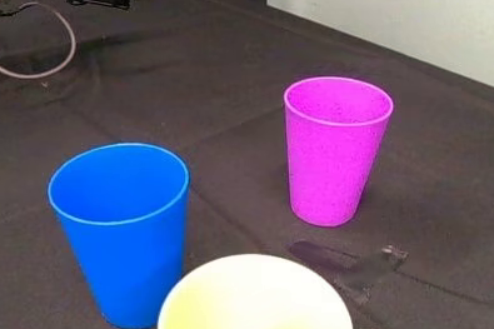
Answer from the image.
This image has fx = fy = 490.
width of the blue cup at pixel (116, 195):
5.4 cm
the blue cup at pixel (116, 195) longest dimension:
9.2 cm
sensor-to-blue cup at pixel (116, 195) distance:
26.3 cm
